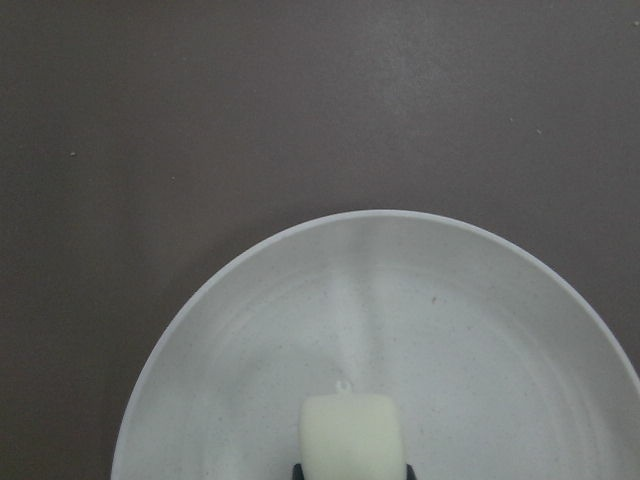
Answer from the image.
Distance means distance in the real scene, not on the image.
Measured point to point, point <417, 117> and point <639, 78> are 11.8 cm apart.
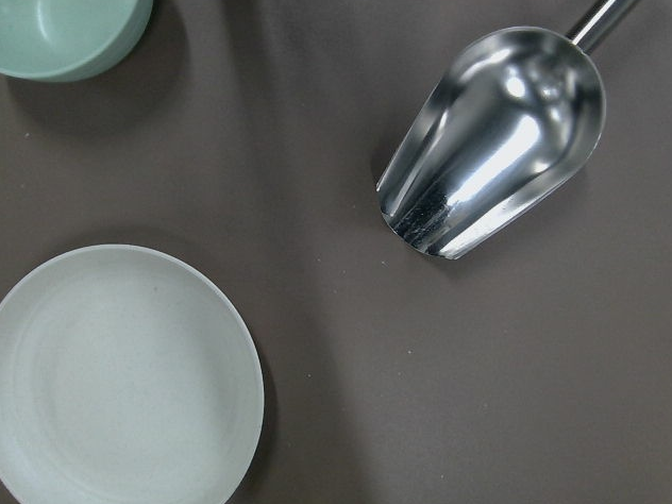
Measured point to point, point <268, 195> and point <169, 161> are 7.4 cm apart.
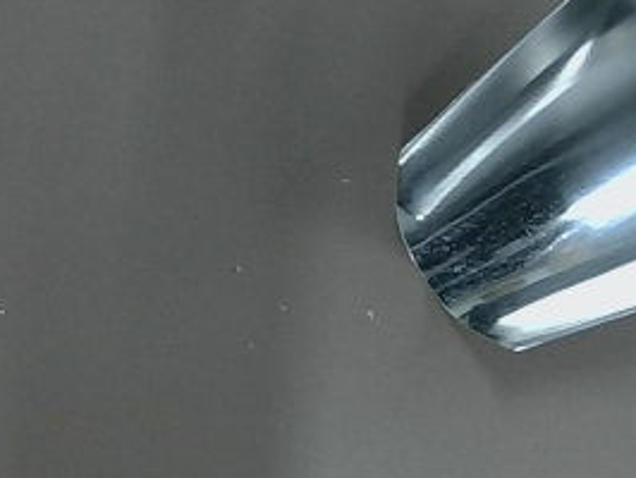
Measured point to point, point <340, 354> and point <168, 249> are 6.3 cm apart.
